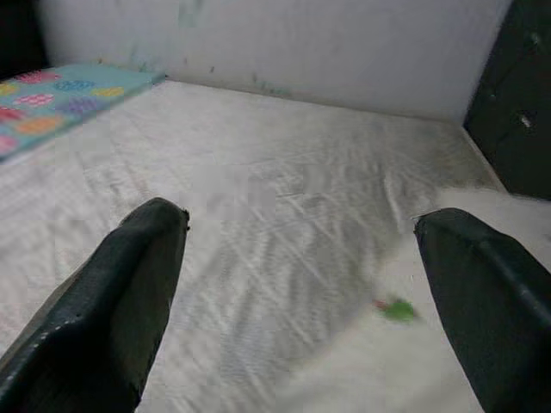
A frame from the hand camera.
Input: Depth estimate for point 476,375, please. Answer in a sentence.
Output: The camera sees point 476,375 at a depth of 76mm.
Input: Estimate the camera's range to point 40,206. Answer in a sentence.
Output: Point 40,206 lies at roughly 693mm from the camera.
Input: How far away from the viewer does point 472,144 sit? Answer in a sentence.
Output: From the viewpoint of this photo, point 472,144 is 1116mm away.
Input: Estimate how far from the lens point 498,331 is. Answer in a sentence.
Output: Point 498,331 is at a depth of 69mm.
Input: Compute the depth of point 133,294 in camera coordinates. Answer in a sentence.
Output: Point 133,294 appears at a camera distance of 65mm.
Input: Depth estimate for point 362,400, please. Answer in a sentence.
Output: The camera sees point 362,400 at a depth of 350mm.
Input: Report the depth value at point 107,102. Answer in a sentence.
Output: Point 107,102 appears at a camera distance of 1142mm.
